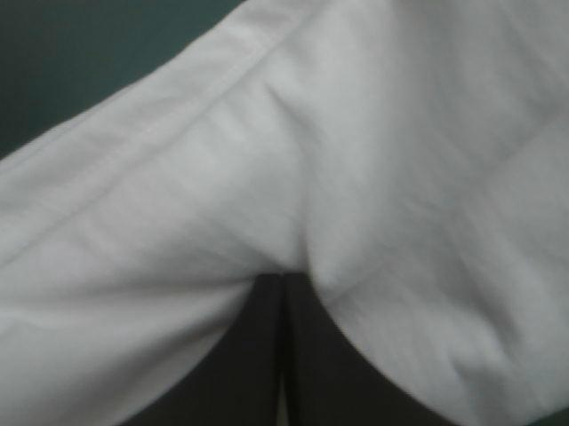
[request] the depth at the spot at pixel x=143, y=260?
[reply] 11.0 cm
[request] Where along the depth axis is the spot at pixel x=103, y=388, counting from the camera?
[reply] 11.0 cm
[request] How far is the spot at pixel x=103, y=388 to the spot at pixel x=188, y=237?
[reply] 4.3 cm
